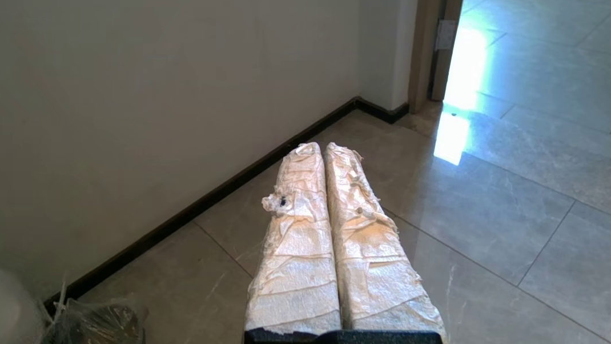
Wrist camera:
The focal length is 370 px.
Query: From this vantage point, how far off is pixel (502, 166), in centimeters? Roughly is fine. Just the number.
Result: 116
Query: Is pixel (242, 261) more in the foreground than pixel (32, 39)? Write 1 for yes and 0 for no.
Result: 0
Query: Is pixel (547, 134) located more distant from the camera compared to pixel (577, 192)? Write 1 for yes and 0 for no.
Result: 1
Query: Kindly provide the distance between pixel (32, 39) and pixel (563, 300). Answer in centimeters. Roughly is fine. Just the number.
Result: 119
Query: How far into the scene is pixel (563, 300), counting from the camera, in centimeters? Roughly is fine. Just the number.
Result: 83
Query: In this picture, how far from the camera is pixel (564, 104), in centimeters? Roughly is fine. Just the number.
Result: 138
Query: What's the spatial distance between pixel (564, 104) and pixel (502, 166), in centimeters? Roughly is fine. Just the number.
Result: 47
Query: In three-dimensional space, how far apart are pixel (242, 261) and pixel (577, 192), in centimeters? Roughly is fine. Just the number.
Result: 95
